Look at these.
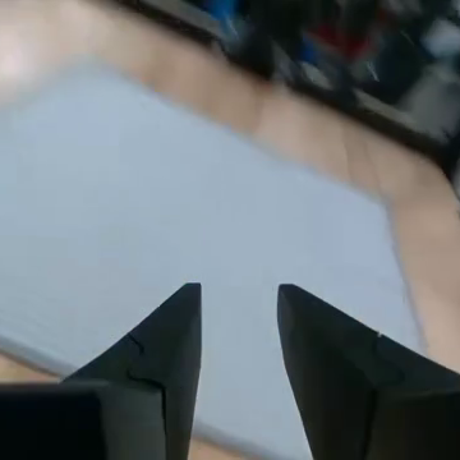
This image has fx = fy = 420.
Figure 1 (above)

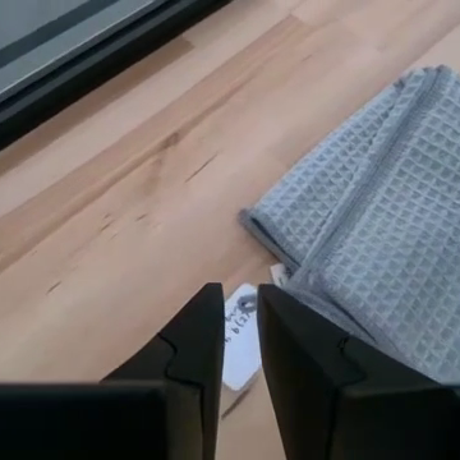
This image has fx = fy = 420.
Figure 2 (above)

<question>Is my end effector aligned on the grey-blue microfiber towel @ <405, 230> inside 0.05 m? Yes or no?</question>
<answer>No</answer>
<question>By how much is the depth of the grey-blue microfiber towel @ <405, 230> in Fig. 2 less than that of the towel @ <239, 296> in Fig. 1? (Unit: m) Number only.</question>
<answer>0.046</answer>
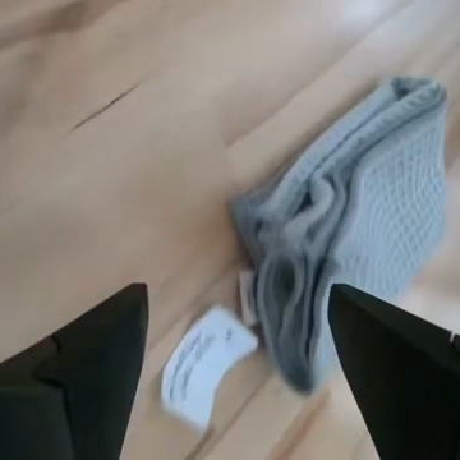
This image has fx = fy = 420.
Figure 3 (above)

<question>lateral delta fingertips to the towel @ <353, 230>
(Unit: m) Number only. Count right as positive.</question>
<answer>+0.061</answer>
